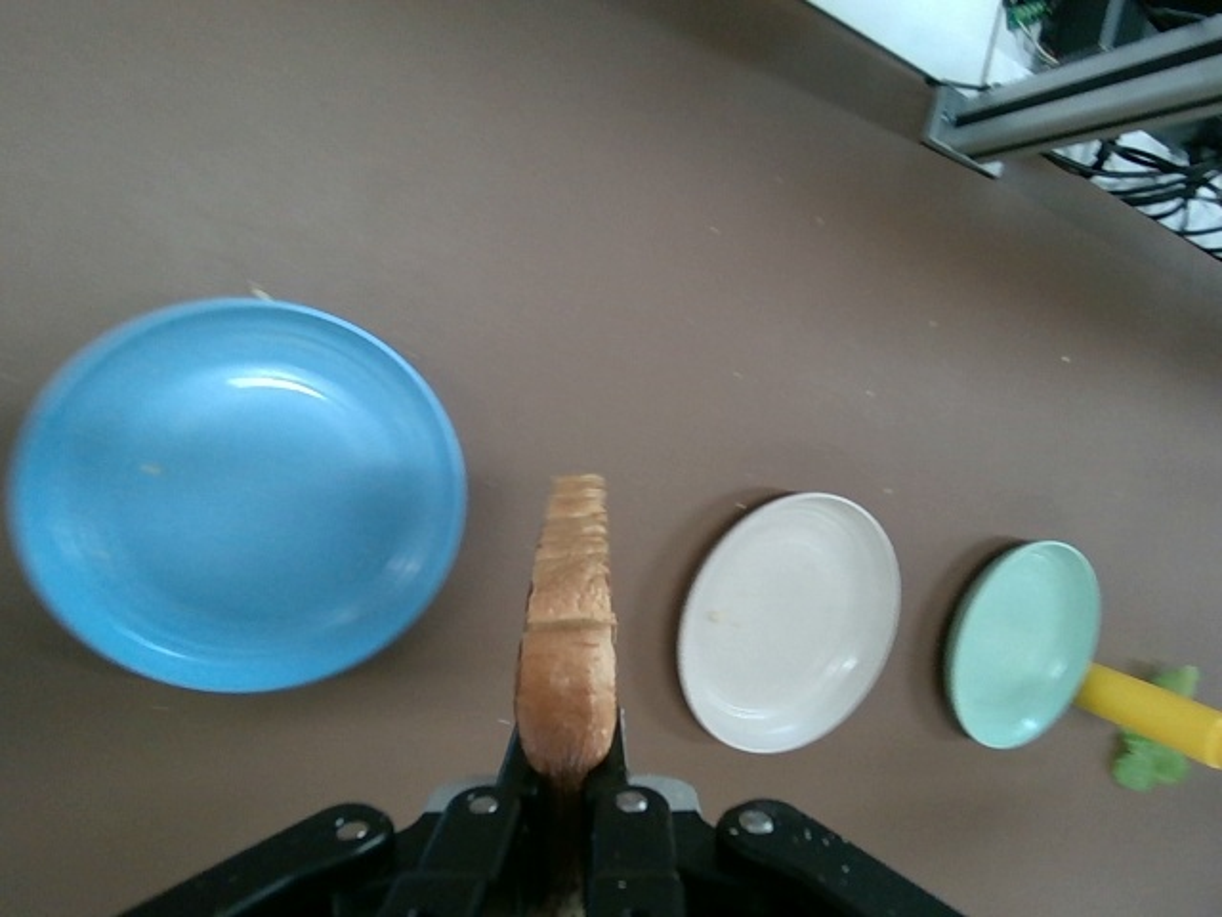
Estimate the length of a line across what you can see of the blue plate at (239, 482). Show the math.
Actual span ≈ 19.6 cm
Edge pixels: (237, 300), (237, 690)
Span in pixels = 690 − 300 = 390 px
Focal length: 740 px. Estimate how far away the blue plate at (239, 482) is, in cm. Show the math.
Distance = focal length × actual span / span in pixels = 740 × 19.6 / 390 = 37.2 cm
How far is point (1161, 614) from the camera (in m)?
0.817
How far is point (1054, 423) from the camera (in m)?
0.673
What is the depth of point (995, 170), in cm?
57.6
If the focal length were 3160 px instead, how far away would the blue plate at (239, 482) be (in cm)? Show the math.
Distance = focal length × actual span / span in pixels = 3160 × 19.6 / 390 = 158.8 cm
